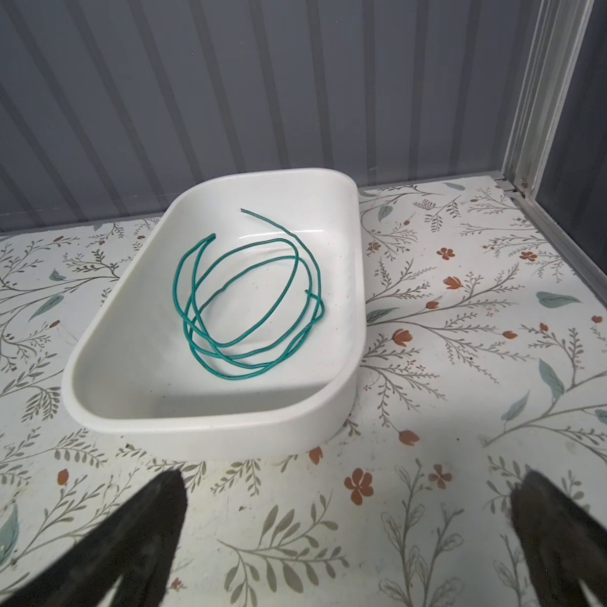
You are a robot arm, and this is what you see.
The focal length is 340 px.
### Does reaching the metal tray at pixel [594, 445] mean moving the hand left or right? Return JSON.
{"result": null}

### Does the white tray at pixel [219, 420] lie left or right of the jaws? Return JSON.
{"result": "left"}

